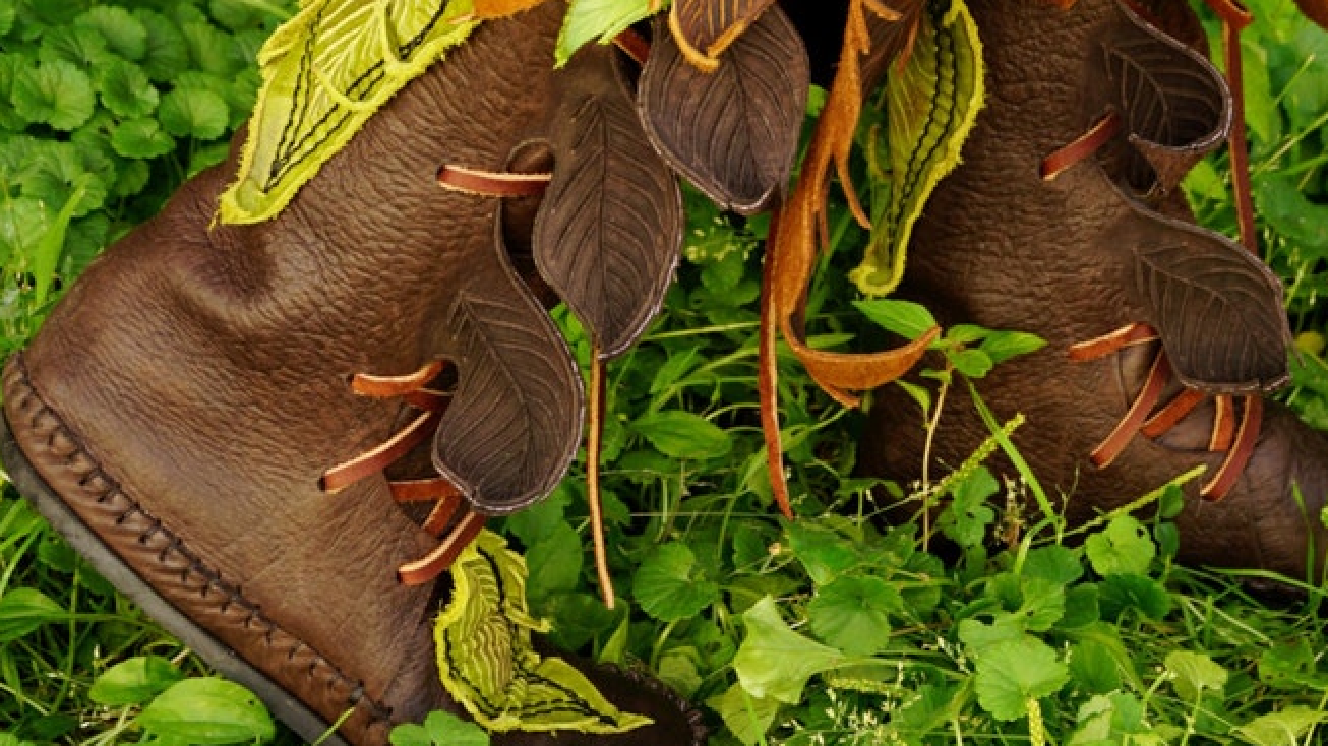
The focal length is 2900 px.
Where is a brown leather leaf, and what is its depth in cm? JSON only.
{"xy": [607, 208], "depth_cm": 90.5}
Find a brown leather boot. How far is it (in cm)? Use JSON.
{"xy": [1131, 143], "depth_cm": 103.9}
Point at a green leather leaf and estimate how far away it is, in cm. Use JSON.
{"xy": [924, 129], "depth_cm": 103.7}
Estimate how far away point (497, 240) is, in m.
0.941
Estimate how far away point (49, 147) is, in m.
1.127
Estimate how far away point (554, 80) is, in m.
0.916
